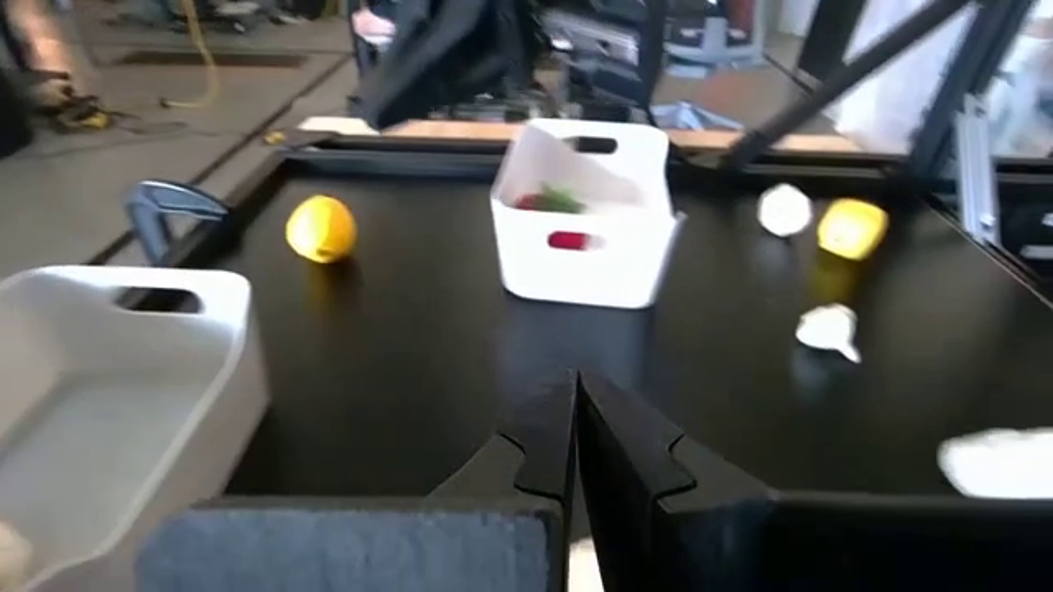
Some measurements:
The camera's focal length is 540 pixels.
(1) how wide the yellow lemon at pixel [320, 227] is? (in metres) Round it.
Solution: approx. 0.06 metres
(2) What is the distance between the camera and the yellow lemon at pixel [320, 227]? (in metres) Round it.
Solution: approx. 0.44 metres
